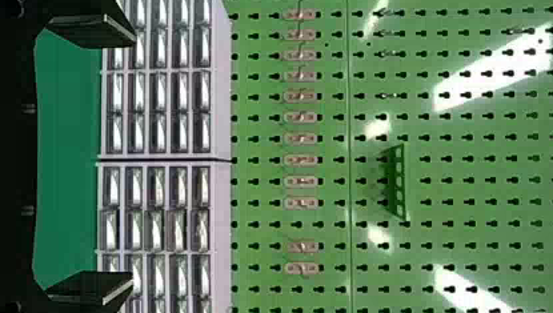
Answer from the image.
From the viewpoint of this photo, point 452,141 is 66 centimeters away.
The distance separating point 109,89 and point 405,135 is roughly 63 centimeters.
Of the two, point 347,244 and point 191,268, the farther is point 347,244.
